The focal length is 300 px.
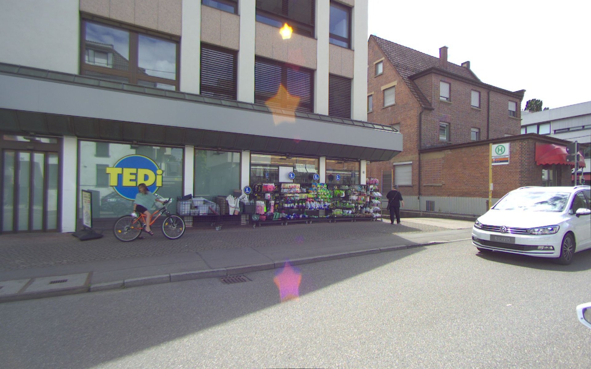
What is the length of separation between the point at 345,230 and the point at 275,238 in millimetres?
2652

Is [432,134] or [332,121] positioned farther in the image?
[432,134]

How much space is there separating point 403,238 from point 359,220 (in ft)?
11.1

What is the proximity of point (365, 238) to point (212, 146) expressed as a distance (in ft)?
18.6

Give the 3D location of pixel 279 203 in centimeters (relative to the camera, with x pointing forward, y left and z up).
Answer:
(1092, 67, -58)

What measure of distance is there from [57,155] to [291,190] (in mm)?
7029

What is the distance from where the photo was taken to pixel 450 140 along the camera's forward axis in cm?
2322

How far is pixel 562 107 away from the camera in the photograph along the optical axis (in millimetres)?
41095

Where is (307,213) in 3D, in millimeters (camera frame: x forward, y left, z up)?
(11463, -352, -968)

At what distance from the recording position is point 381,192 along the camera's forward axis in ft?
49.4

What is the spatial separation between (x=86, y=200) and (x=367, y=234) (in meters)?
7.67

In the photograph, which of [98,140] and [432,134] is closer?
[98,140]

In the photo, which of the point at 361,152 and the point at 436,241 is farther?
the point at 361,152

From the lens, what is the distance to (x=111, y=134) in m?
8.22

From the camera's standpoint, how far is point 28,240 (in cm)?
710

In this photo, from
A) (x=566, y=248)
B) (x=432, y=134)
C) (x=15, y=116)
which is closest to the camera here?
(x=566, y=248)

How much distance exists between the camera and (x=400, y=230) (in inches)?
419

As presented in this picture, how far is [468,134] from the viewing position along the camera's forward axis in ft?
86.9

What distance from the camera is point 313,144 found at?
36.5 feet

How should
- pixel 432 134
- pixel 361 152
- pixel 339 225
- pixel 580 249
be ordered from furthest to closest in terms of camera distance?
pixel 432 134, pixel 361 152, pixel 339 225, pixel 580 249

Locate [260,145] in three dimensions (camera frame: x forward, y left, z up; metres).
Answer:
(10.28, 1.26, 1.34)

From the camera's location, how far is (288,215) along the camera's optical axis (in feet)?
35.8

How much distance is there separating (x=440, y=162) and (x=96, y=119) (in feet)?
62.7
